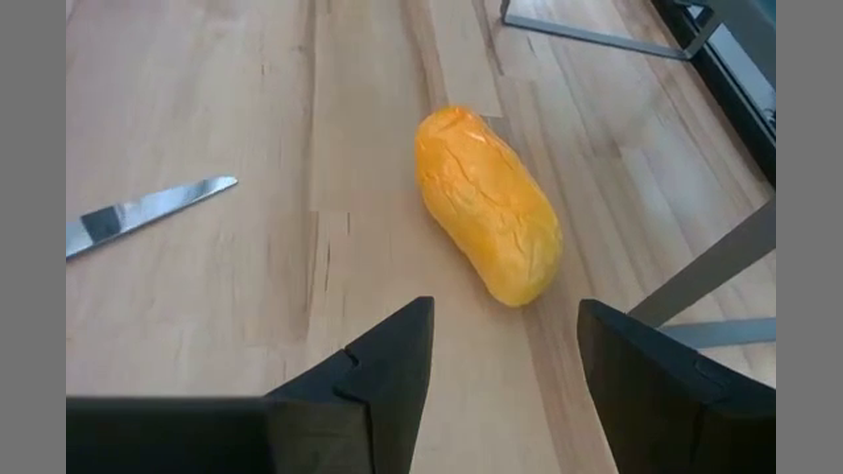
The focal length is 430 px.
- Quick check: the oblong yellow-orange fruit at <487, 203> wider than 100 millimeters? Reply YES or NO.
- NO
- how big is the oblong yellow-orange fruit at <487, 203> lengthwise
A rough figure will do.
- Approx. 112 millimeters
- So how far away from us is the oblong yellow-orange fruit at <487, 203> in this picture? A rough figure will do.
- Approx. 213 millimeters
